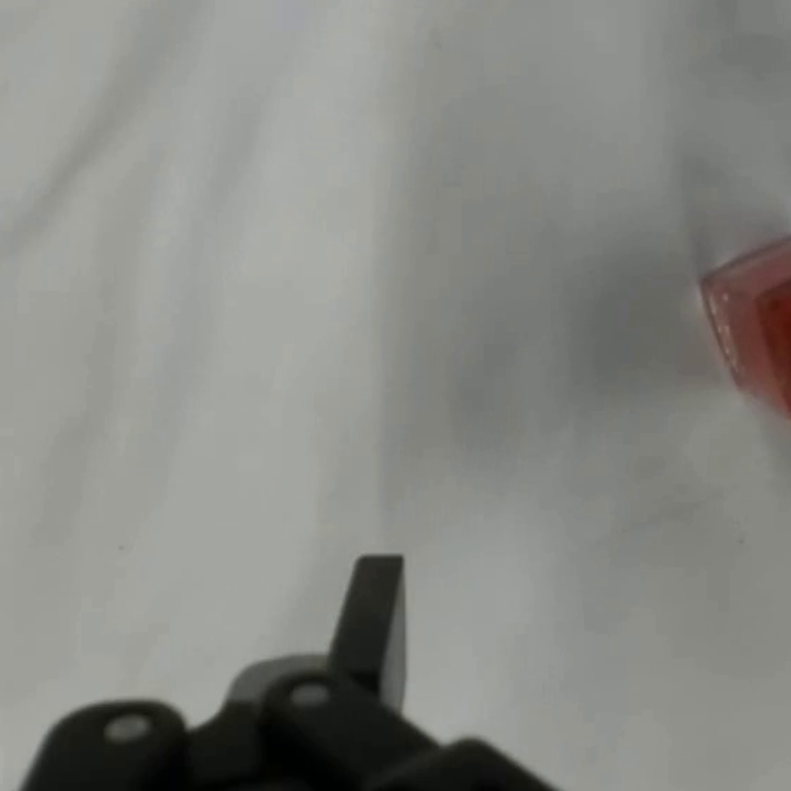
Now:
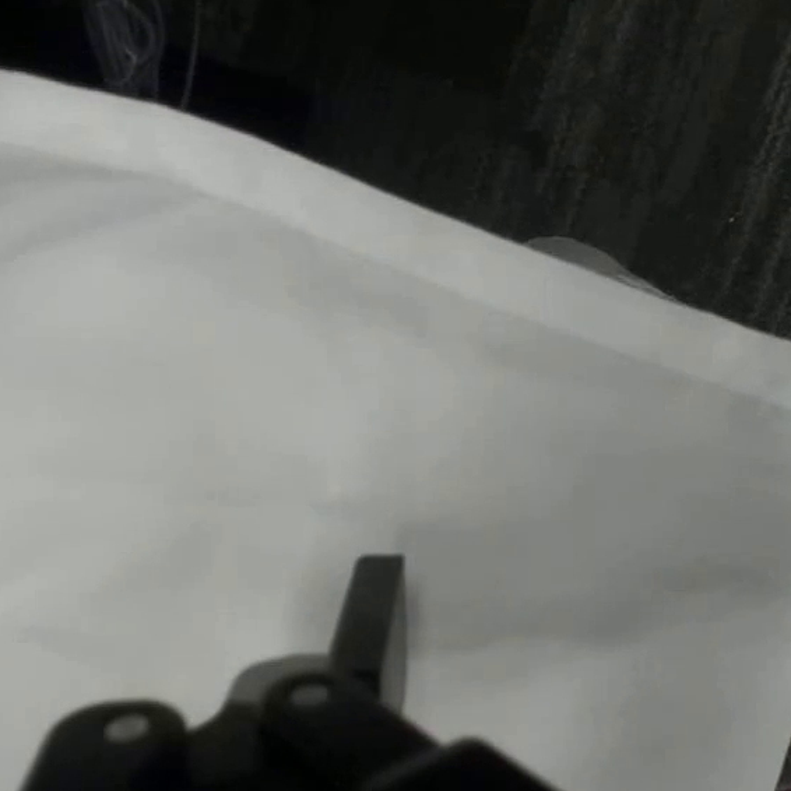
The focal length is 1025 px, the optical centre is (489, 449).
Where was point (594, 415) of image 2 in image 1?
out of view
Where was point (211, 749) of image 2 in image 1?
on the gripper
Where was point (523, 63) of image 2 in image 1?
out of view
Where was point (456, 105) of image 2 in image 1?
out of view
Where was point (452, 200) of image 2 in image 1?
out of view
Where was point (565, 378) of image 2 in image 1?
out of view
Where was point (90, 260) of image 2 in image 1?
out of view
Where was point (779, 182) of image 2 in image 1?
out of view
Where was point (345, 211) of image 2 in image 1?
out of view
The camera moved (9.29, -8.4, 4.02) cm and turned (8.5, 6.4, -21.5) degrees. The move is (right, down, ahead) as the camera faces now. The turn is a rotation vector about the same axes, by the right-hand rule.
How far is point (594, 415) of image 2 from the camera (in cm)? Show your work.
In image 1: out of view, so can't triangulate
Depth ≈ 17.7 cm
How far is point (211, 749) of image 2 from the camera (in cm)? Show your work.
In image 1: it moves with the camera, so can't triangulate
Depth ≈ 11.3 cm
